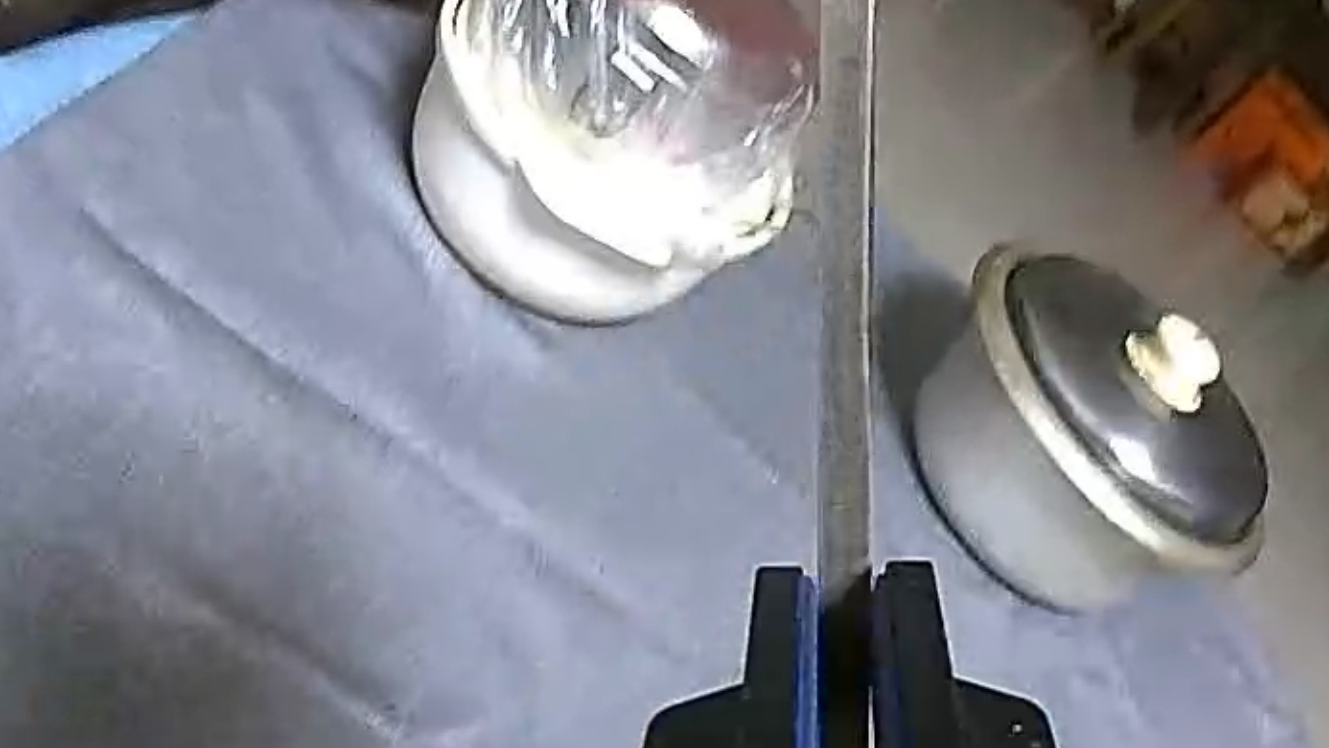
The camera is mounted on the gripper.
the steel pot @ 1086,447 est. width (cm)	20.0
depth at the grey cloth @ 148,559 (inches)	12.8
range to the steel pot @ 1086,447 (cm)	56.4
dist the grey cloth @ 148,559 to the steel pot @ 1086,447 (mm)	418
